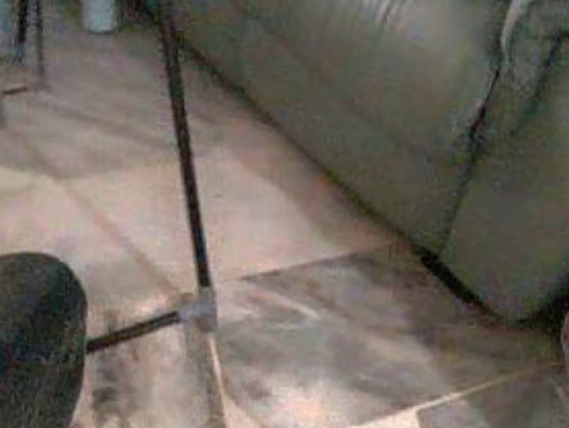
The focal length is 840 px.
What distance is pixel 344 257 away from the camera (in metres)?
1.289

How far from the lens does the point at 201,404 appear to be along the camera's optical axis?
1057mm

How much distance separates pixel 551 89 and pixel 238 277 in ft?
1.689

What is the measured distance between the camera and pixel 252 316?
3.839 ft

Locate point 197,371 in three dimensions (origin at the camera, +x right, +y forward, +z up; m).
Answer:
(-0.115, 1.094, -0.210)

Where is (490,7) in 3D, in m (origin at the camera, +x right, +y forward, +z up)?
(0.250, 1.015, 0.250)

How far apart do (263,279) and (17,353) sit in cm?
115.8

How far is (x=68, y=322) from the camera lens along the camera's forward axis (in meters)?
0.092

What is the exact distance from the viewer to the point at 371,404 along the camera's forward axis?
1075mm

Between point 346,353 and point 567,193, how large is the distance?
1.191 feet

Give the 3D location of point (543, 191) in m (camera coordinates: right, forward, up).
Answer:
(0.321, 1.025, 0.027)

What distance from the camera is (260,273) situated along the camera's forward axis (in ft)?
4.063

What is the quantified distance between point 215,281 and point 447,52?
46.2 centimetres

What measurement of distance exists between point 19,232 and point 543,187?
0.749 m

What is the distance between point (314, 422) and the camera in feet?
3.453

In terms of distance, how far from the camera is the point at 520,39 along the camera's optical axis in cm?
96.2

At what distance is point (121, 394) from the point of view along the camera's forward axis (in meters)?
1.053
